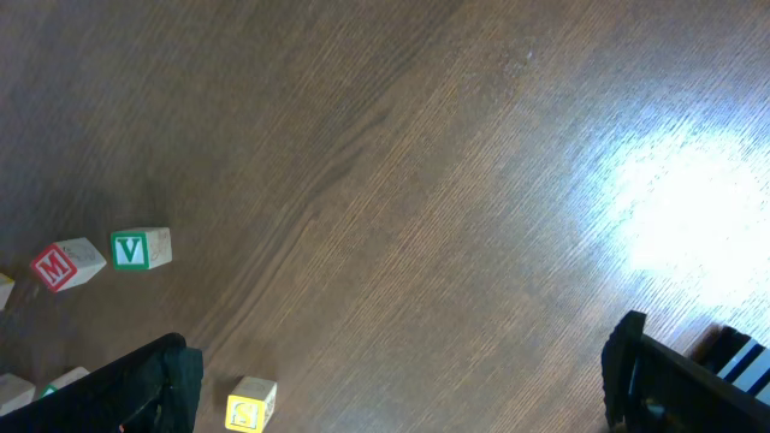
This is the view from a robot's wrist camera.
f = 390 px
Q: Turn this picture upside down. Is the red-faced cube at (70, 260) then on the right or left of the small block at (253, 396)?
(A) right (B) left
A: A
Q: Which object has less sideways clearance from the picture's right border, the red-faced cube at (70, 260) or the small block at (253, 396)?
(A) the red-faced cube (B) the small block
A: B
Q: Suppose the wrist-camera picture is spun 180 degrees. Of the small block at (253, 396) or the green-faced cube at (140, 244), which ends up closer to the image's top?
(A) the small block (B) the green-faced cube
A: A
